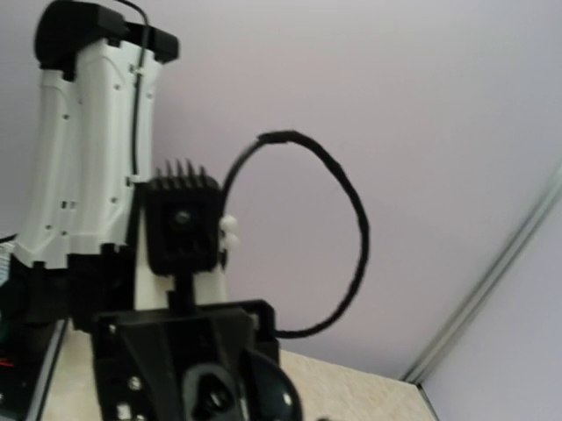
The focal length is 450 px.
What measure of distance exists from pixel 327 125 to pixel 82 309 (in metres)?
0.47

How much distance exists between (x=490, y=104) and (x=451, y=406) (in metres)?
0.60

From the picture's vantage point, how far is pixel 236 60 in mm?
610

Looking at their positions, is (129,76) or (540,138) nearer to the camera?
(129,76)

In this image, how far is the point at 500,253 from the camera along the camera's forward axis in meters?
0.87

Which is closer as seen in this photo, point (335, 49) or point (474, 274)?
point (335, 49)

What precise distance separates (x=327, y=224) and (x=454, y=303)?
37.6 centimetres

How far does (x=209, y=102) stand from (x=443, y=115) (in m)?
0.38

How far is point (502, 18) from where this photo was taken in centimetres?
65.6

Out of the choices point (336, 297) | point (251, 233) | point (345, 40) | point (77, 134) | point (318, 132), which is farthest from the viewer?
point (336, 297)

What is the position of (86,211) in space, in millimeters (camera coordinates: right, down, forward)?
(-153, 1, 345)

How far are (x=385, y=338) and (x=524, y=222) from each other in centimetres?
37.5

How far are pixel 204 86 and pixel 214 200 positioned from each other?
45.5cm

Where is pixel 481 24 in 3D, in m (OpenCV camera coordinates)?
(0.332, -0.301, 0.655)

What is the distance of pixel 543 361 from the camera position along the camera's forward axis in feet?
2.33

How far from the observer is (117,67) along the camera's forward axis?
33.9 centimetres

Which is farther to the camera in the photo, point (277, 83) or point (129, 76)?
point (277, 83)

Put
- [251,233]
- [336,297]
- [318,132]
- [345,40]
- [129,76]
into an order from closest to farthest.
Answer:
[129,76] → [345,40] → [318,132] → [251,233] → [336,297]

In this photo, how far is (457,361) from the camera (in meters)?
0.89

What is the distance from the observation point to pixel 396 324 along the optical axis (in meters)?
0.90

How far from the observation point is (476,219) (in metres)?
0.82

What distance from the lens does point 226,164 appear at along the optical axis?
2.210ft

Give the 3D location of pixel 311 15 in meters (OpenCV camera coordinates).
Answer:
(0.049, -0.277, 0.602)
